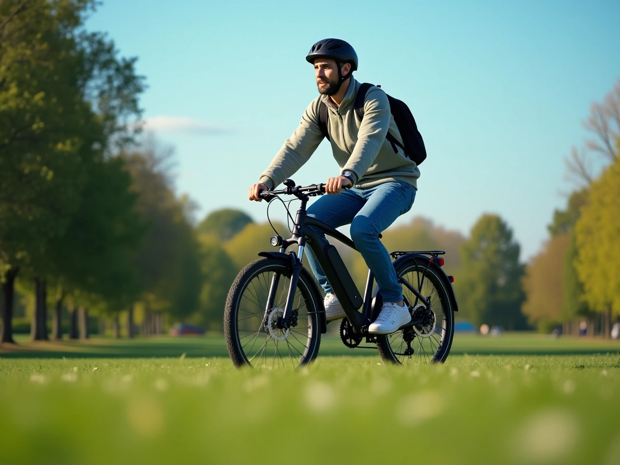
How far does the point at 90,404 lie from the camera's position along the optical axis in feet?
10.1

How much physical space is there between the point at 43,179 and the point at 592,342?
33.1m

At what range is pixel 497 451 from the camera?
92.4 inches

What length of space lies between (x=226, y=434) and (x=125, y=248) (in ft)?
111

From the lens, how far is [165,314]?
235 feet

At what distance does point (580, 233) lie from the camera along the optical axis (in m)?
48.0

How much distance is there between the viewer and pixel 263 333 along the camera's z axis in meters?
6.06

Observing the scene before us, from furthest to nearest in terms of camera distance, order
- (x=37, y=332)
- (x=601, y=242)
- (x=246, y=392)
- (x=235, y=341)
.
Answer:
1. (x=601, y=242)
2. (x=37, y=332)
3. (x=235, y=341)
4. (x=246, y=392)

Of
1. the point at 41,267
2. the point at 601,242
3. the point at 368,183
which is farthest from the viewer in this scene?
the point at 601,242

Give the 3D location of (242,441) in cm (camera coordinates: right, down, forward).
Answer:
(-20, 63, 243)

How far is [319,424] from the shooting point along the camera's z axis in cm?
263

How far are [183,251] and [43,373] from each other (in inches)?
1989

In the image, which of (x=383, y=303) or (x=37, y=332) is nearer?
(x=383, y=303)

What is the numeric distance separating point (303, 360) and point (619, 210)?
37.4 metres

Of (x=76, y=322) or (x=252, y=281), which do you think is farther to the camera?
(x=76, y=322)

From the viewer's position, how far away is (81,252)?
3046cm

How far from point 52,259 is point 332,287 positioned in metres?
25.0

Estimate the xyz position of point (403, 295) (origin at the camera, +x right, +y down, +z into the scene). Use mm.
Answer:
(823, 556, 7013)

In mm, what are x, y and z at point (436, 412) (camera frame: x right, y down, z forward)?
(451, 644, 2856)

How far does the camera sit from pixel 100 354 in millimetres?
22541

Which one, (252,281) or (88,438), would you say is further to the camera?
(252,281)

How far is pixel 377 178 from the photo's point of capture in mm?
6868

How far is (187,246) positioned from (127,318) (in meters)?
6.83
